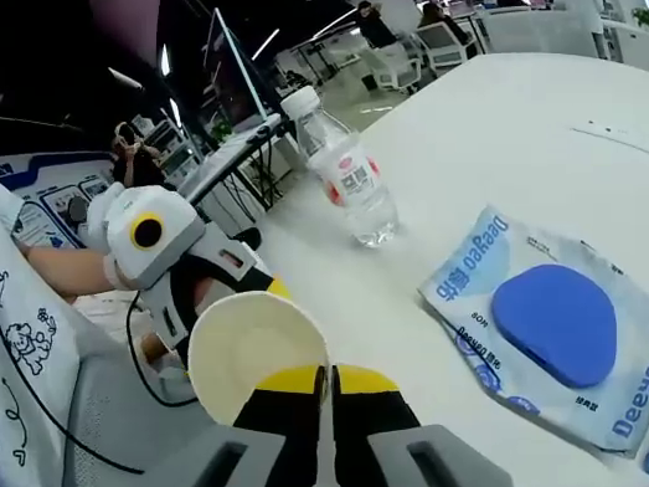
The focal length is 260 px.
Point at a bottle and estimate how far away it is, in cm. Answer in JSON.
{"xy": [333, 149], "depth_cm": 21.1}
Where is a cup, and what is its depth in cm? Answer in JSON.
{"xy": [253, 336], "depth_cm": 13.3}
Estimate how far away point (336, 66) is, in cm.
432.1
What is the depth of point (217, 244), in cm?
19.5
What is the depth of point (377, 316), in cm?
22.0
